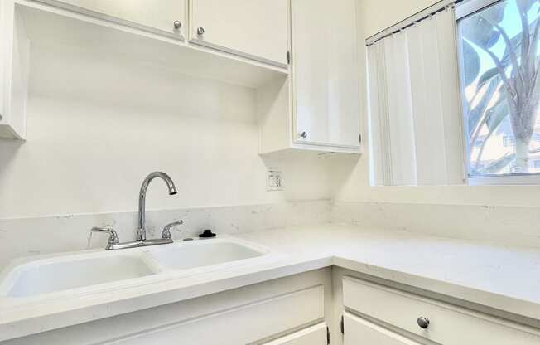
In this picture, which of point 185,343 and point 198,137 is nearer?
point 185,343

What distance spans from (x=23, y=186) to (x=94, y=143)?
0.28 meters

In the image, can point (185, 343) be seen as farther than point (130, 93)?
No

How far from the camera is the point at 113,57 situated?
48.2 inches

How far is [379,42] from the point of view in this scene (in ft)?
5.27

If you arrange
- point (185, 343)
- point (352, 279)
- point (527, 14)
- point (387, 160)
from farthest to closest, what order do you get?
point (387, 160), point (527, 14), point (352, 279), point (185, 343)

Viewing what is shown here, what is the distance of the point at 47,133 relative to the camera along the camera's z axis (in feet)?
3.58

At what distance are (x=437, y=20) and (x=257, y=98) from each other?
3.17ft

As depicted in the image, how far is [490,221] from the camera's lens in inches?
46.0

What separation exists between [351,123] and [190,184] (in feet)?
3.11

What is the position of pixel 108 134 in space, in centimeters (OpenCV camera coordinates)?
(-69, -16, 120)

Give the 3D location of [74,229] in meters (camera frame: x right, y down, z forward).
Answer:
(-0.77, 0.22, 1.10)

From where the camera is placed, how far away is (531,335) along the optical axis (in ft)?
2.00

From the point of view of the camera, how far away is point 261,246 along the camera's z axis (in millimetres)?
1107

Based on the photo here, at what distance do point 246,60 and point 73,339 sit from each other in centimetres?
112

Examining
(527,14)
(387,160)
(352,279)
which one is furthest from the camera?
(387,160)

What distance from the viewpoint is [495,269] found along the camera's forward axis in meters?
0.79

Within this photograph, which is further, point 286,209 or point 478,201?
point 286,209

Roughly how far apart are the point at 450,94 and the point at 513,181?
46 cm

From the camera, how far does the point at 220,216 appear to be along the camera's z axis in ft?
4.70

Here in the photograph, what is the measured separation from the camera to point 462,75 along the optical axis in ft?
4.28

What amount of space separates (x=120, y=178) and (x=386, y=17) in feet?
5.31

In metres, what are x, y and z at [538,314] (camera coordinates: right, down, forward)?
(0.55, 0.29, 0.57)
